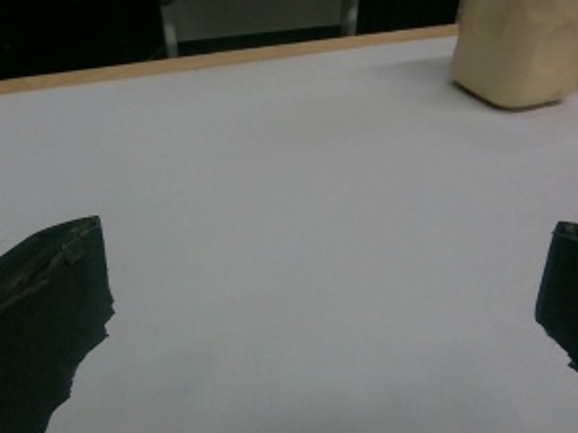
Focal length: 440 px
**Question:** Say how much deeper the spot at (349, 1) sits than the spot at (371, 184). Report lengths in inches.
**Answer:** Approximately 58.6 inches

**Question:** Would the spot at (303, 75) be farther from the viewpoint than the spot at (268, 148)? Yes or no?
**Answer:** Yes

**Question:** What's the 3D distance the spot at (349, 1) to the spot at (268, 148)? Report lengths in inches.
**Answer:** Approximately 66.5 inches

